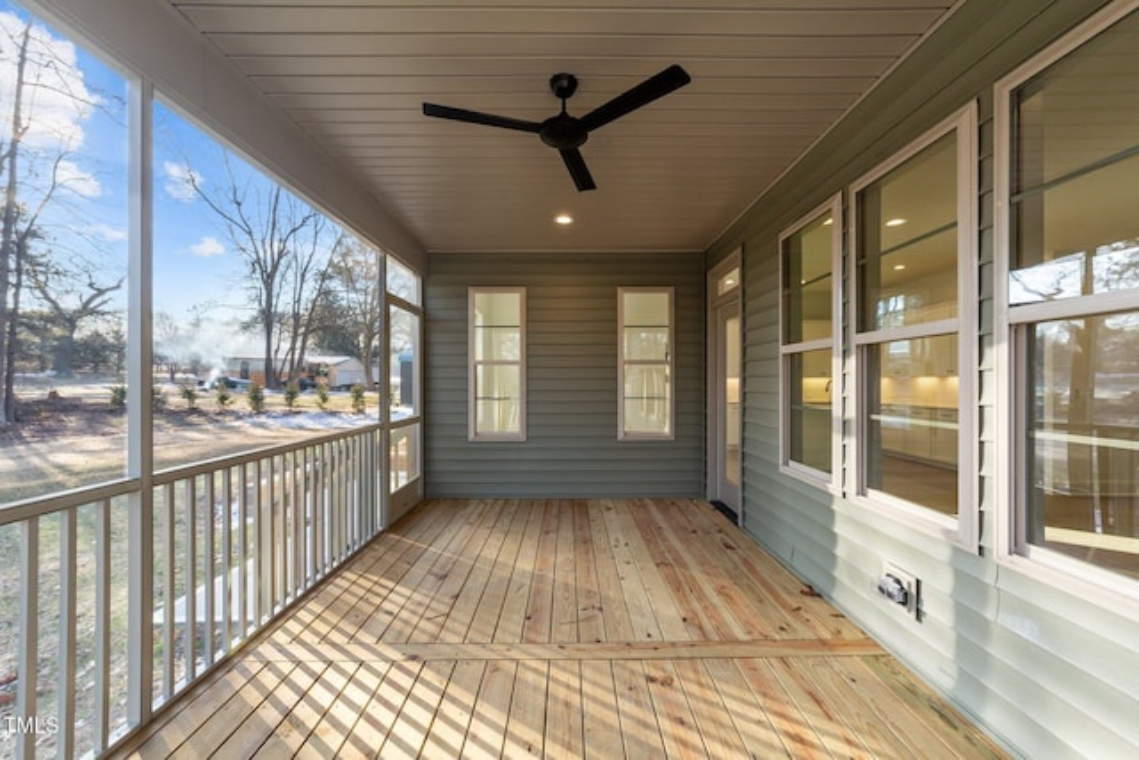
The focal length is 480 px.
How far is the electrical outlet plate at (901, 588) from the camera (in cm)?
204.7
